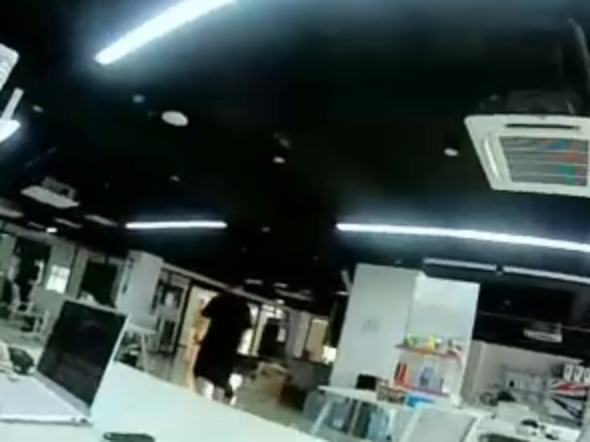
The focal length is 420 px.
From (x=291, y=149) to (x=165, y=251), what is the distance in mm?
2567

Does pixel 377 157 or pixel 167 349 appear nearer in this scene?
pixel 377 157

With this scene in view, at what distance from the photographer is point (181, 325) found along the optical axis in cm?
507.0

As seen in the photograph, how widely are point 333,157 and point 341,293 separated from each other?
104.69 inches

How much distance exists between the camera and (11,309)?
4825 millimetres

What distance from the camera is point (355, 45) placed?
2.342 metres

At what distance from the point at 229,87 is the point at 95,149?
2.156 meters

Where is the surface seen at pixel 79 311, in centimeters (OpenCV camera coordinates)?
(-56.3, 21.2, 97.8)

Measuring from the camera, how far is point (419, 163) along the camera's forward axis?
3253mm

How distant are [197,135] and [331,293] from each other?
296.3 cm

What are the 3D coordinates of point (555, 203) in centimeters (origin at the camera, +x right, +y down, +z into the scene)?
(209.9, -26.0, 298.5)

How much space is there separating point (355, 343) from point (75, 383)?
490.3 cm

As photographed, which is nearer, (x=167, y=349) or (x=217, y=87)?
(x=217, y=87)

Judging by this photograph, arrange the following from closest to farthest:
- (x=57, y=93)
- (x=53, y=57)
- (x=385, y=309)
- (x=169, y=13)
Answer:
1. (x=169, y=13)
2. (x=53, y=57)
3. (x=57, y=93)
4. (x=385, y=309)

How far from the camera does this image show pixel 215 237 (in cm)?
542.6

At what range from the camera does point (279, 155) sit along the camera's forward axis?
3767 mm

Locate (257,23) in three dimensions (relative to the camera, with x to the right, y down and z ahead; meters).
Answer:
(-0.210, -1.215, 2.353)

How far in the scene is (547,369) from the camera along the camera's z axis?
4.292 metres

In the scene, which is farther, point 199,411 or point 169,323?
point 169,323

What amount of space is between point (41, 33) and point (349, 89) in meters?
2.329

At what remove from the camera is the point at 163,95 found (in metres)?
3.245

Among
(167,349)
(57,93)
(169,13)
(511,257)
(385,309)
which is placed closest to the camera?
(169,13)

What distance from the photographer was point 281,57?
2.595 metres
